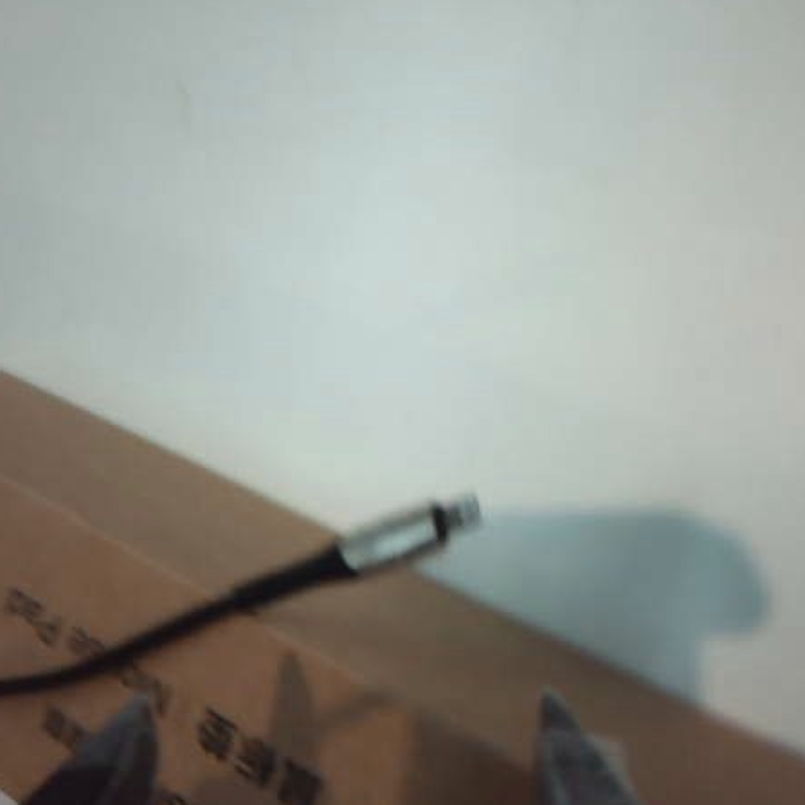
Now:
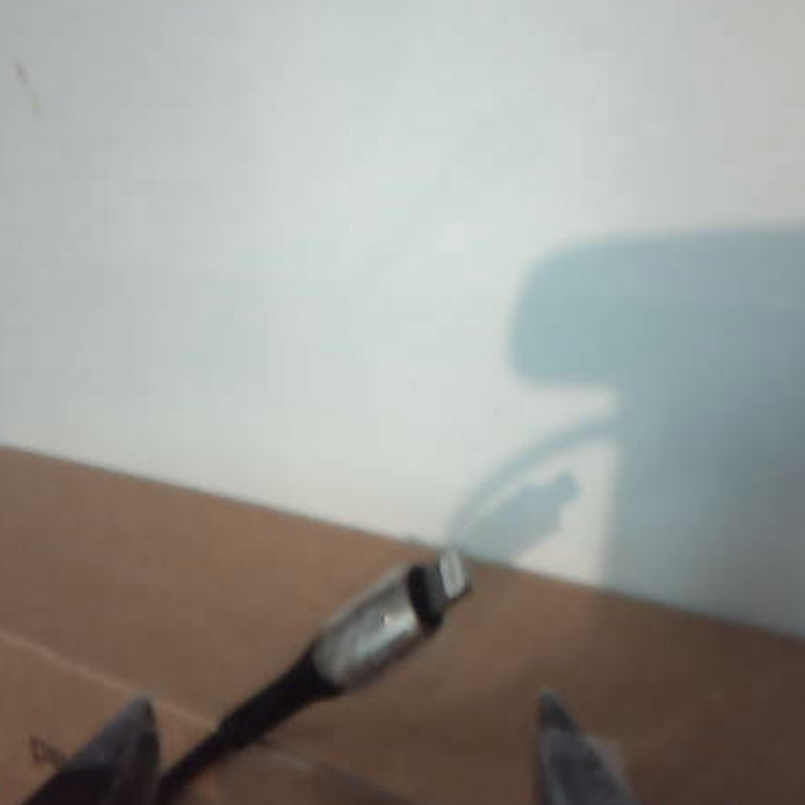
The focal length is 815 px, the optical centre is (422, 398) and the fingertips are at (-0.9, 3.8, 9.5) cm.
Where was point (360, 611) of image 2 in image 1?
[385, 523]
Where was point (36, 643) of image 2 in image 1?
[63, 507]
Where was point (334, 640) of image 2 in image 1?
[356, 540]
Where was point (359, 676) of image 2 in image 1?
[376, 565]
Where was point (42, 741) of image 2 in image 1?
[22, 593]
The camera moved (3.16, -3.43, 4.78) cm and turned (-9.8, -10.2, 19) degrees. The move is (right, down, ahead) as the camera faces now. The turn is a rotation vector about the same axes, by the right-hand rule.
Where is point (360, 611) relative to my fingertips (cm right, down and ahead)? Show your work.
Match in image 1: (385, 523)
Lens distortion: small
Without the rotation = (385, 523) rotated by (9.8, 10.2, -19) degrees = (548, 367)
Disparity in y = 367 - 611 = -244 px
Pixels from centre = 367 - 398 = -31 px
Depth = (focal length × move down - pixels from centre × move ahead) / disparity = (815 × (-3.43) - (-31) × 4.78) / (-244) = (-2795.45 - (-148.18)) / (-244) = -2647.27 / (-244) = 10.8 cm
Right of the camera = (x - centre x) × depth / focal length = (360 - 422) × 10.8 / 815 = -0.8 cm
Down from the camera = (y - centre y) × depth / focal length = (611 - 398) × 10.8 / 815 = 2.8 cm
From the fingertips = (right, down, depth) - fingertips = (-0.8, 2.8, 10.8) - (-0.9, 3.8, 9.5) = (0.1, -1.0, 1.3) cm
If I closed now, would that point be between the fingertips? no
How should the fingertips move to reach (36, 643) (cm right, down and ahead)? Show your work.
Match in image 1: (63, 507)
Lens distortion: small
Without the rotation = (63, 507) rotated by (9.8, 10.2, -19) degrees = (256, 447)
Disparity in x = 256 - 36 = 220 px
Pixels from centre = 256 - 422 = -166 px
Depth = (focal length × move right - pixels from centre × move ahead) / disparity = (815 × 3.16 - (-166) × 4.78) / 220 = (2575.4 - (-793.48)) / 220 = 3368.88 / 220 = 15.3 cm
Right of the camera = (x - centre x) × depth / focal length = (36 - 422) × 15.3 / 815 = -7.2 cm
Down from the camera = (y - centre y) × depth / focal length = (643 - 398) × 15.3 / 815 = 4.6 cm
From the fingertips = (right, down, depth) - fingertips = (-7.2, 4.6, 15.3) - (-0.9, 3.8, 9.5) = (-6.3, 0.8, 5.8) cm
If I closed now, would that point be between the fingertips? no
